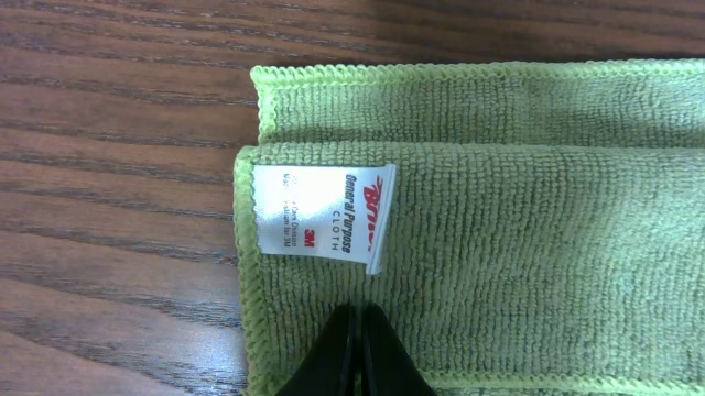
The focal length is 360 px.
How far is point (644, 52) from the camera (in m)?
0.10
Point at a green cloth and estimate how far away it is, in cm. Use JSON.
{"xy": [537, 289], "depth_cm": 8.9}
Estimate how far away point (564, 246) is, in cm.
8.7
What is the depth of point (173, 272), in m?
0.10
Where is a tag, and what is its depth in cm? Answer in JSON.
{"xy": [322, 204], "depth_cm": 8.4}
